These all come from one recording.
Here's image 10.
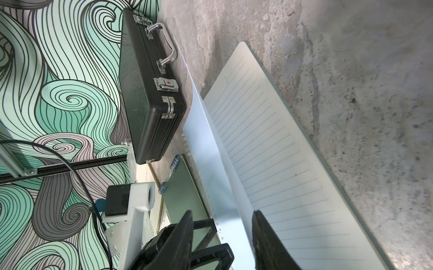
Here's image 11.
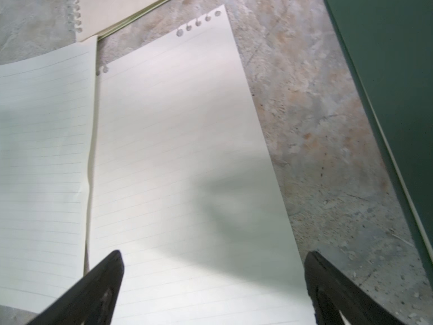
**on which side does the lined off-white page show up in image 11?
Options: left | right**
left

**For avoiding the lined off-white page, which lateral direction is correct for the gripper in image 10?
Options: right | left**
left

